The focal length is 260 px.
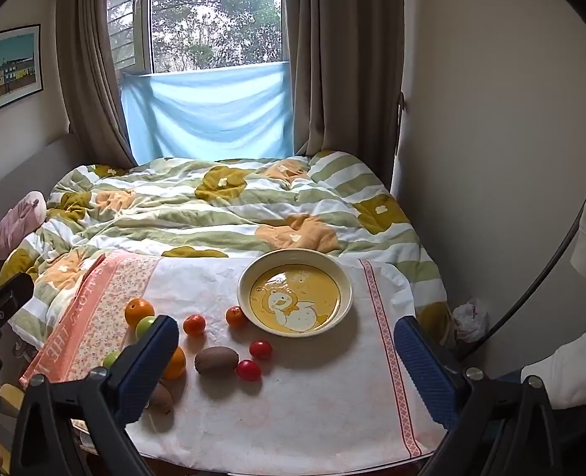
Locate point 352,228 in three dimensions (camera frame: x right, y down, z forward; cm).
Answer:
(21.3, -3.5, 89.8)

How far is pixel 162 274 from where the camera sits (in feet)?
1.61

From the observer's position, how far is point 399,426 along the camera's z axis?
0.861 ft

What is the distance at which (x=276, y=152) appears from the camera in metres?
1.60

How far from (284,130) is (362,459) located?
5.353 ft

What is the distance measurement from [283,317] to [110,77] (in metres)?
1.73

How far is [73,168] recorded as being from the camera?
1155 mm

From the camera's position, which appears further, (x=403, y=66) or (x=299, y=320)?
(x=403, y=66)

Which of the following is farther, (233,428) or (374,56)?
(374,56)

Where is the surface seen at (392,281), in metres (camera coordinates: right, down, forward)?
(0.195, 0.084, 0.469)

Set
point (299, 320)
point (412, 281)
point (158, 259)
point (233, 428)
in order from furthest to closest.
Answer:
point (412, 281) > point (158, 259) > point (299, 320) > point (233, 428)

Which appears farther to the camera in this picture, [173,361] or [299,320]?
[299,320]

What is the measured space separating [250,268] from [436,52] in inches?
47.66

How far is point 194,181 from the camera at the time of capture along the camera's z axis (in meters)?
1.16

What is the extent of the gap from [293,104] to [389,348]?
4.263 feet

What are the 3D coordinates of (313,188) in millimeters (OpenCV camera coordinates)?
(83, -203, 1040)

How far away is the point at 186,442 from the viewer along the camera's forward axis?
23.9cm

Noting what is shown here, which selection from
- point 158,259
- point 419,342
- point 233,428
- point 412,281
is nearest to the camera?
point 419,342

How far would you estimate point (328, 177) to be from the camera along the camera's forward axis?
121.1 cm

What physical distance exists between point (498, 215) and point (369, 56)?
1.04m

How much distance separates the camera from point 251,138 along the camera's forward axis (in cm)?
154.8

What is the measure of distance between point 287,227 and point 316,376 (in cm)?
64.2

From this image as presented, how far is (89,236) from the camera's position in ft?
2.91
